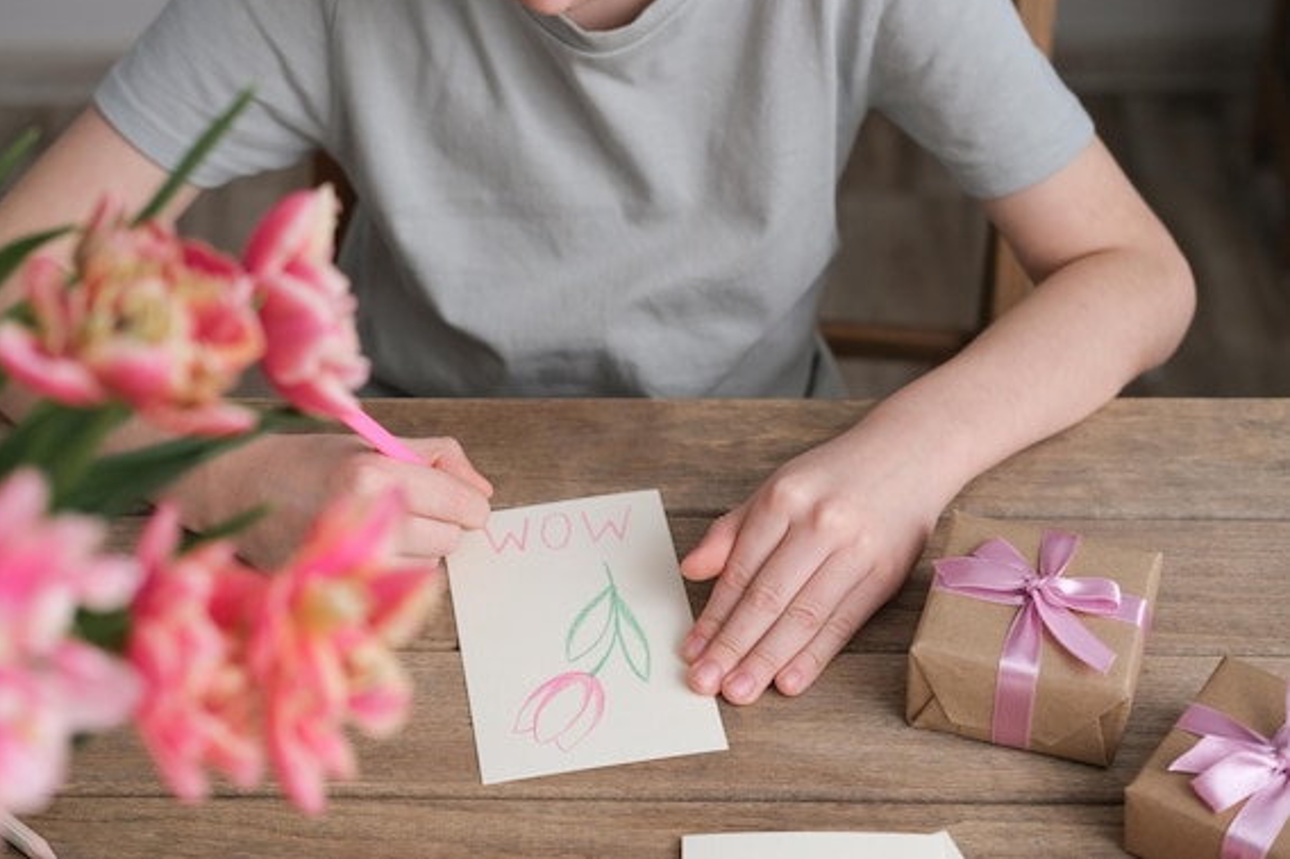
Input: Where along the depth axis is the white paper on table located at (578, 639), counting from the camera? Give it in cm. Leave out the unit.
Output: 129.7
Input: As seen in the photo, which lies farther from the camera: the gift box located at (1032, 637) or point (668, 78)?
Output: point (668, 78)
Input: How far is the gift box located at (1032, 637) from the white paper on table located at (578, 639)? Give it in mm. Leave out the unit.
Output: 212
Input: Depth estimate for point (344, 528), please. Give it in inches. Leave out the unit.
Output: 33.8
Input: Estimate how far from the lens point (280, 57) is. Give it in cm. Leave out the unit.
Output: 153.4
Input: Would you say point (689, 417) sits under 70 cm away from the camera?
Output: Nope
